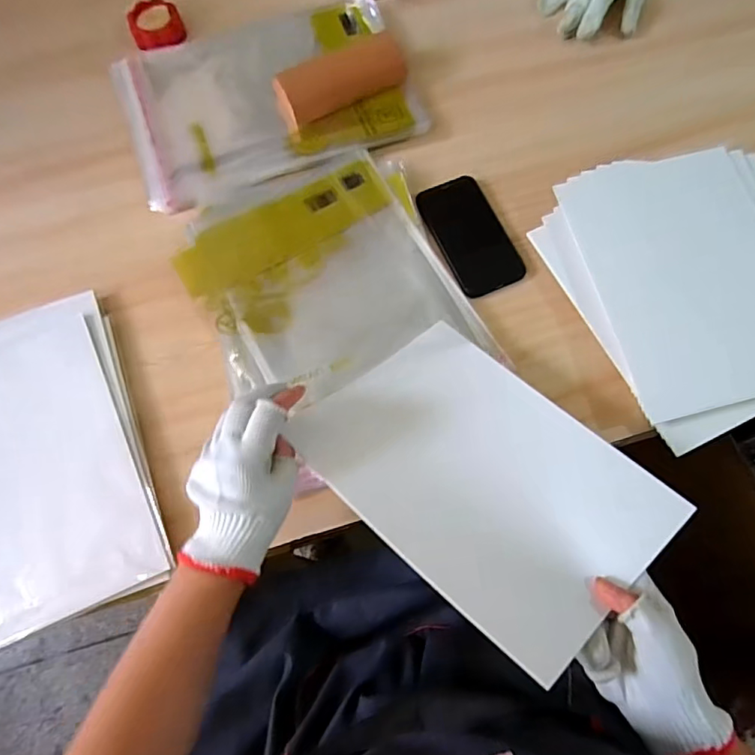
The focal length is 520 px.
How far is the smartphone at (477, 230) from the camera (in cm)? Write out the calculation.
Edge pixels: (439, 184), (500, 290)
True size parallel to the image plane ≈ 13.7 cm
Size in the image = √((500 − 439)² + (290 − 184)²) = 122 px
Distance = focal length × true size / size in the image = 520 × 13.7 / 122 = 58.4 cm
